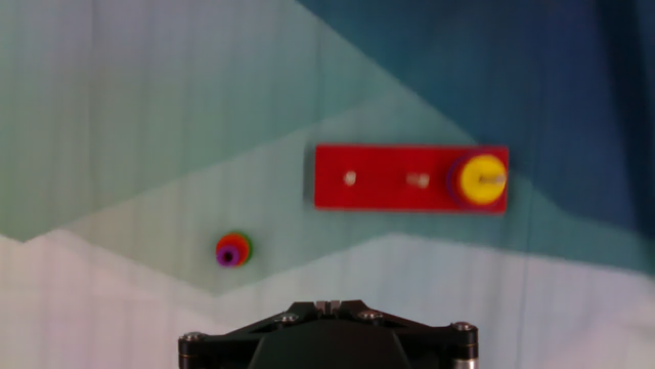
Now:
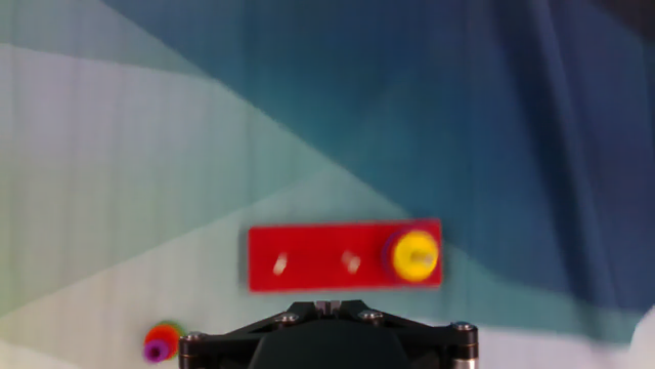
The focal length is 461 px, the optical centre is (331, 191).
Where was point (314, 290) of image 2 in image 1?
[377, 211]
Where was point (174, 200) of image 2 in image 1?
[244, 115]
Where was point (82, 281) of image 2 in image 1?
[158, 189]
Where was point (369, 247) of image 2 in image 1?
[435, 170]
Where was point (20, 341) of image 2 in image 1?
[102, 242]
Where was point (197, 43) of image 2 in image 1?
out of view
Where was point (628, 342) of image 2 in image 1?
out of view
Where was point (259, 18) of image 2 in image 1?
out of view
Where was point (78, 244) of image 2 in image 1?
[154, 154]
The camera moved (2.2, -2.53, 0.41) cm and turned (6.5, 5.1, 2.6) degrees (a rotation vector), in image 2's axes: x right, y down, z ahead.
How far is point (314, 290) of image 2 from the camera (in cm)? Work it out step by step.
In image 1: (377, 211)
Lens distortion: small
Corrected for the turn = (377, 211) rotated by (-6.5, -5.1, -2.6) degrees = (338, 262)
Shift in y = 262 - 290 = -28 px
Pixels from centre = 262 - 191 = 71 px
Depth = (focal length * move down - pixels from centre * move ahead) / shift = (461 * (-2.53) - 71 * 0.41) / (-28) = (-1166.33 - 29.11) / (-28) = -1195.44 / (-28) = 42.7 cm
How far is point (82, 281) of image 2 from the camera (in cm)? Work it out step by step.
In image 1: (158, 189)
Lens distortion: small
Corrected for the turn = (158, 189) rotated by (-6.5, -5.1, -2.6) degrees = (109, 252)
Shift in y = 252 - 281 = -29 px
Pixels from centre = 252 - 191 = 61 px
Depth = (focal length * move down - pixels from centre * move ahead) / shift = (461 * (-2.53) - 61 * 0.41) / (-29) = (-1166.33 - 25.01) / (-29) = -1191.34 / (-29) = 41.1 cm
